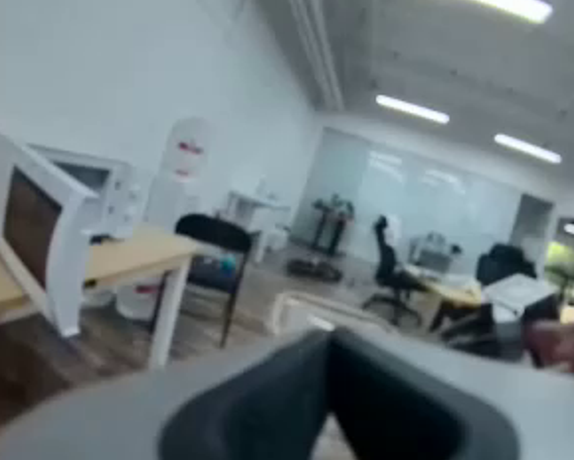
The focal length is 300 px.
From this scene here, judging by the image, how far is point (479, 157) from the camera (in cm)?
433.6

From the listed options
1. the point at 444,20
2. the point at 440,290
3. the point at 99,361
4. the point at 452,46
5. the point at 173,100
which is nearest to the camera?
the point at 99,361

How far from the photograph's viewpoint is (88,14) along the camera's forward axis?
44.05 inches

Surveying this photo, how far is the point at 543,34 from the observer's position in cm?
212.6

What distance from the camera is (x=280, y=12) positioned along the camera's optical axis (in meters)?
2.730

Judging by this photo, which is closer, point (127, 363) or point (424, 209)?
point (127, 363)

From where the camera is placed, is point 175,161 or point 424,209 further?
point 424,209

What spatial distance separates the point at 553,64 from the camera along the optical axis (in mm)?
2478

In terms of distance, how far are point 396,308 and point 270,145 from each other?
8.670 ft

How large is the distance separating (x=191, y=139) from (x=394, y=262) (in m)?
2.445

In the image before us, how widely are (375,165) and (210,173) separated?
2981 millimetres

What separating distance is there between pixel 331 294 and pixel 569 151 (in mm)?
4990

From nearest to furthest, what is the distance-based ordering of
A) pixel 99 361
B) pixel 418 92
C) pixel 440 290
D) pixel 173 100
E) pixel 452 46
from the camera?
pixel 99 361
pixel 440 290
pixel 173 100
pixel 452 46
pixel 418 92

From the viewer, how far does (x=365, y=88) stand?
4757mm

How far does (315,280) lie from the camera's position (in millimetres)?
3598

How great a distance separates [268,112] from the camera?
3534mm

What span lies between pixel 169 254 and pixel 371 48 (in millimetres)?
4255

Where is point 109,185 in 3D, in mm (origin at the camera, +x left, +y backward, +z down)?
(531, -834, -120)

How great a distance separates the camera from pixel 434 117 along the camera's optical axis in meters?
4.264

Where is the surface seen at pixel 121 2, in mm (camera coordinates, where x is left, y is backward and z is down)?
(929, -1238, -1166)

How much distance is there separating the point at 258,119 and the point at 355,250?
2741mm

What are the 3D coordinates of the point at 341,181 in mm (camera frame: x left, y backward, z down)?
(-921, -4953, -819)

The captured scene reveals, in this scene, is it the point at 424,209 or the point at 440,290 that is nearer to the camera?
the point at 440,290
